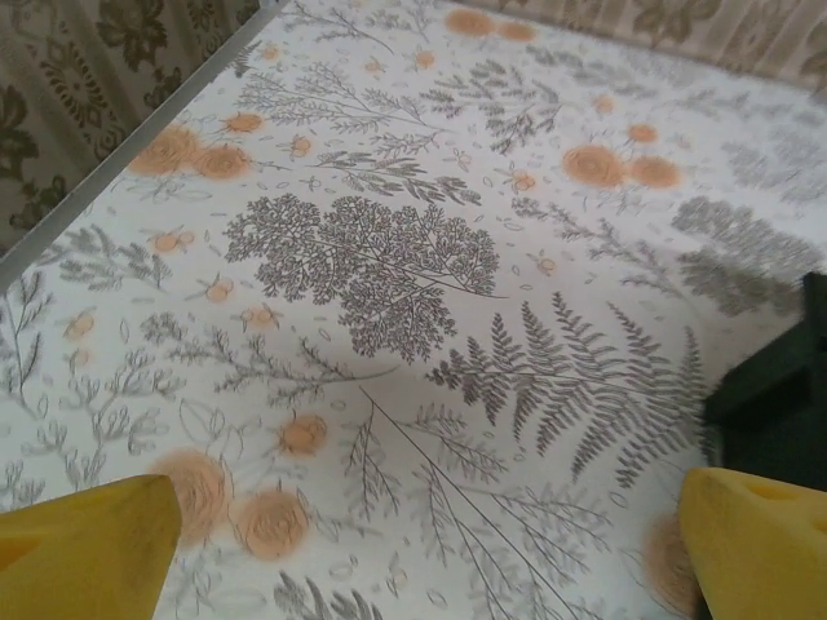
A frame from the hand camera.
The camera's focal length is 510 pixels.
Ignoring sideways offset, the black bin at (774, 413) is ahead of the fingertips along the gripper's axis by 97 mm.
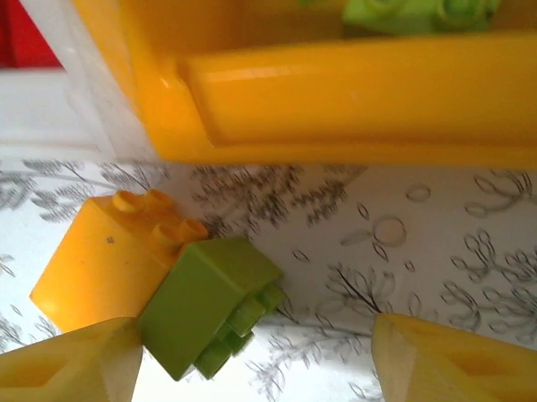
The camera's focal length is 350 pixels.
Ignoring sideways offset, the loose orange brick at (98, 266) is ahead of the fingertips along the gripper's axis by 10 mm.
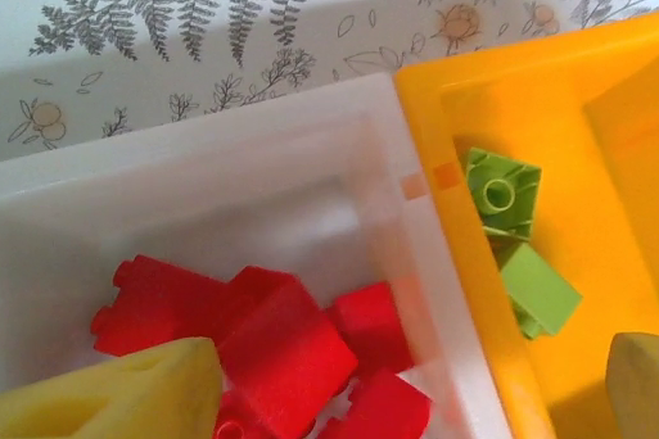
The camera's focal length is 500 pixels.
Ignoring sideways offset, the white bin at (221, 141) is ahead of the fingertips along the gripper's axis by 54 mm.
